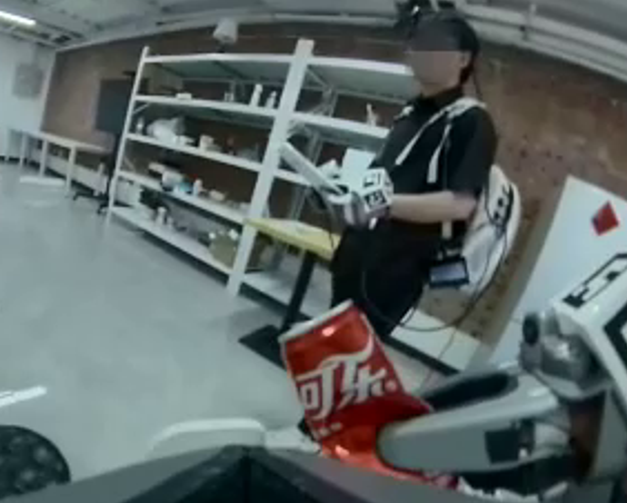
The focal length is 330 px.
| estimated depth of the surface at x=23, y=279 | 1.48 meters |
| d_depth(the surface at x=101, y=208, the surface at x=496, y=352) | 1.62 meters |
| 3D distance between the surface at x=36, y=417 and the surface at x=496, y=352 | 2.16 meters |
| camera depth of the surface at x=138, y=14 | 3.60 meters |
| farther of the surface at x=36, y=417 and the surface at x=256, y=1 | the surface at x=256, y=1 |
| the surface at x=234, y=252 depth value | 2.49 meters |
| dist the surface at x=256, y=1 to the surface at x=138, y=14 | 1.96 meters |
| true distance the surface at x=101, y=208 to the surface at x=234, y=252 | 2.12 meters |
